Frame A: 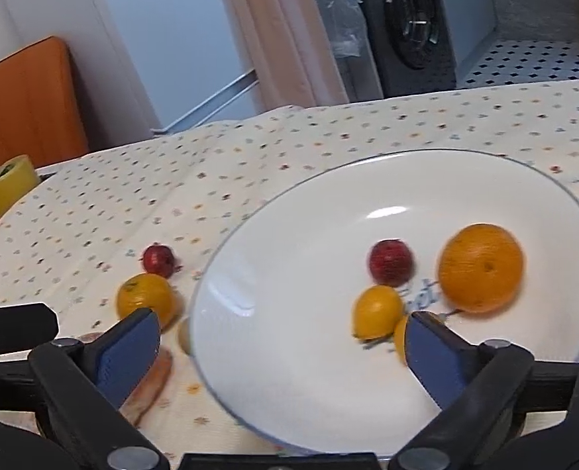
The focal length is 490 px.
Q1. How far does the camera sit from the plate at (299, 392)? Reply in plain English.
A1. Estimated at 9.1 inches.

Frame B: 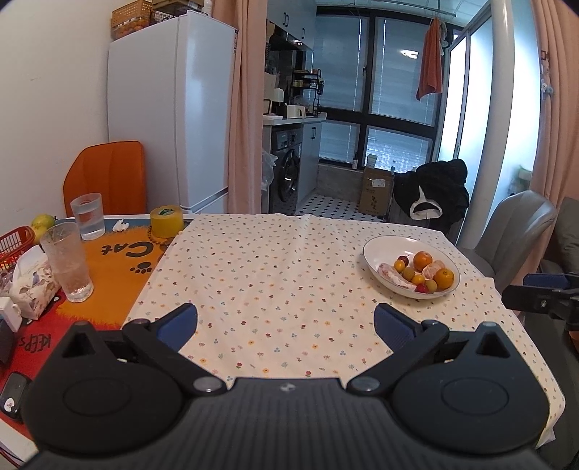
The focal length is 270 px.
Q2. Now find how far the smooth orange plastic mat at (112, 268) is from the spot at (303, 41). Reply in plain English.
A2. Around 103.9 inches.

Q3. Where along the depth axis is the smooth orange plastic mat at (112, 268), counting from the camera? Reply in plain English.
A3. It's 18.1 inches away.

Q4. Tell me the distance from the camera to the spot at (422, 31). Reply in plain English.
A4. That's 76.6 inches.

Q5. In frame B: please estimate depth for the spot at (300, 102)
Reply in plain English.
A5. Around 106.8 inches.

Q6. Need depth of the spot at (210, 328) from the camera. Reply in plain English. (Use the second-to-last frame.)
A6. Depth: 9.7 inches.

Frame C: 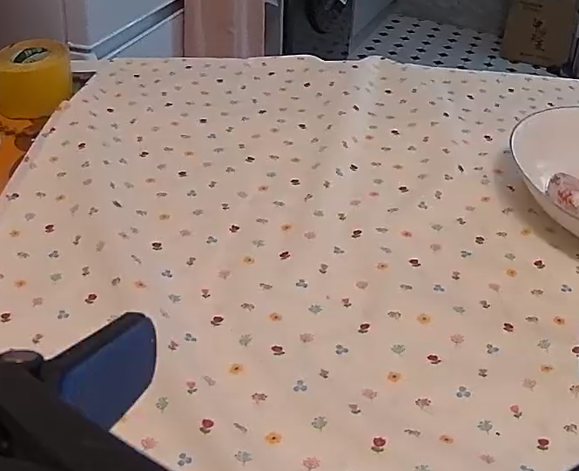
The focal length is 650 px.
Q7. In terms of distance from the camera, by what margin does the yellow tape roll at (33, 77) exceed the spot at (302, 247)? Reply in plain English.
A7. The yellow tape roll at (33, 77) sits 4.7 inches further back.

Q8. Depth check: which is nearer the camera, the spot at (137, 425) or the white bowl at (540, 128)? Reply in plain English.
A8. The spot at (137, 425) is closest.

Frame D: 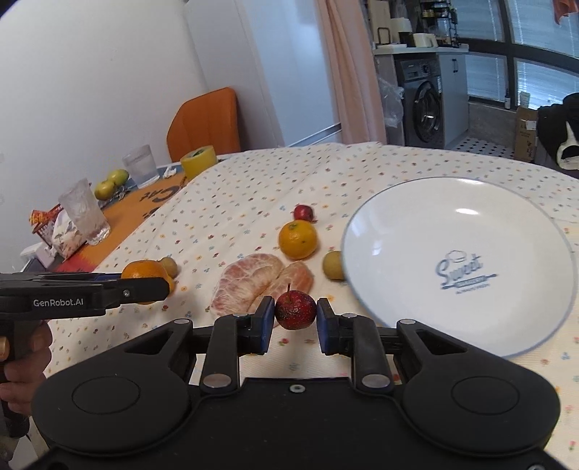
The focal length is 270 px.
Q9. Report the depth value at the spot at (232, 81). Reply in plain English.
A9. Its depth is about 39.4 inches.

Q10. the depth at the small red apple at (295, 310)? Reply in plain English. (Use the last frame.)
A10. Maybe 5.1 inches.

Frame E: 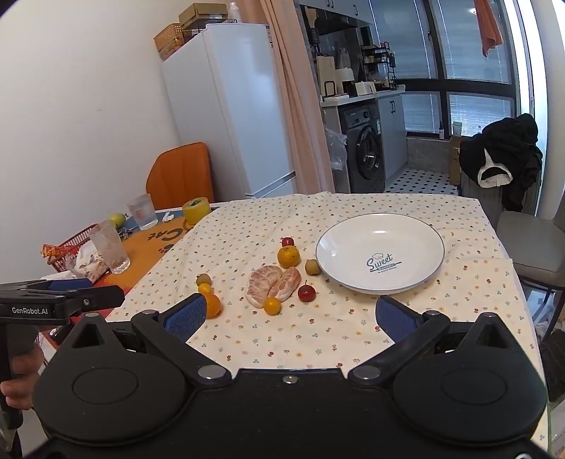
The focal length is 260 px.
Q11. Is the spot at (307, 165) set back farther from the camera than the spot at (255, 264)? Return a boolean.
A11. true

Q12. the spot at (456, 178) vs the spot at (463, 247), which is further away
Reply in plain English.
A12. The more distant is the spot at (456, 178).

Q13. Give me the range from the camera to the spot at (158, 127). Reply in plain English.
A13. 51.6 inches.

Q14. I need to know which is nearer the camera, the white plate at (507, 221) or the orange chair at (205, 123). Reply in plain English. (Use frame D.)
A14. That's the white plate.

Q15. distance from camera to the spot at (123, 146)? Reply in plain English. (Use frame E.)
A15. The spot at (123, 146) sits about 46.6 inches away.

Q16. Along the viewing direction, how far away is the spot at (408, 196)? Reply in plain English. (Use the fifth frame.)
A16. Estimated at 23.7 inches.

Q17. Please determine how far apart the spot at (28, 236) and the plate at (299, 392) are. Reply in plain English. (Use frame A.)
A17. The distance is about 15.5 inches.

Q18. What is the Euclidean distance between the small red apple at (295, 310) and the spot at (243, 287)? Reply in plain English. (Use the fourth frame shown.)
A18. About 4.8 inches apart.

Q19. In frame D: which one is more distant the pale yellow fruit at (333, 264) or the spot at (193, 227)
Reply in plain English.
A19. The spot at (193, 227) is further away.

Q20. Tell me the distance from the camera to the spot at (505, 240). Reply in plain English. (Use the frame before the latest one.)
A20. It's roughly 7.9 inches from the lens.

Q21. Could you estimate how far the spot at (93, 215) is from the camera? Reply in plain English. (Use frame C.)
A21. It's roughly 17.2 inches from the lens.

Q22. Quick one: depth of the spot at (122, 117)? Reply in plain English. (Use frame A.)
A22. 43.8 inches.

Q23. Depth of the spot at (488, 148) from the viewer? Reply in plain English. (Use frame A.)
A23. I'd say 14.0 inches.

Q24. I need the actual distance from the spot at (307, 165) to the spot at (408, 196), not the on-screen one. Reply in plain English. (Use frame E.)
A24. Roughly 35.5 inches in a straight line.

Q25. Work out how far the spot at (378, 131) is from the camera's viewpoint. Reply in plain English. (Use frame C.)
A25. Looks like 22.5 inches.

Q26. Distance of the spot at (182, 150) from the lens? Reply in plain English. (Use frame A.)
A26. Depth: 21.1 inches.

